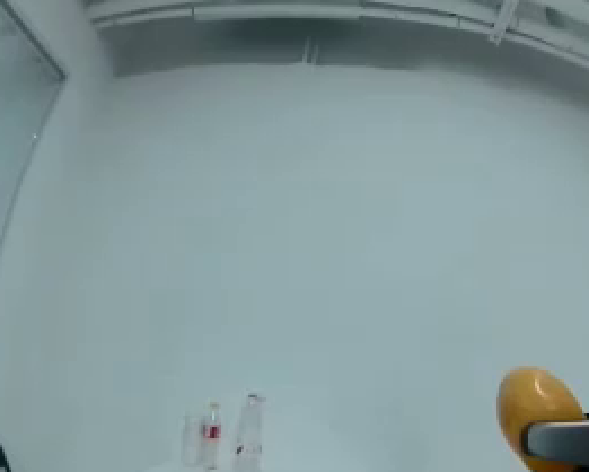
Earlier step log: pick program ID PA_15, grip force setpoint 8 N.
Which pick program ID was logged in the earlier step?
The logged pick program ID was PA_15.
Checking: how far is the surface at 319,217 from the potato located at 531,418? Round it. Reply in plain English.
roughly 1.3 meters
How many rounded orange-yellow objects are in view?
There is one.
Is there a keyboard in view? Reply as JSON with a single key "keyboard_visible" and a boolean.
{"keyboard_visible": false}
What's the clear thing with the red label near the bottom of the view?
It looks like a small clear bottle with a red label.
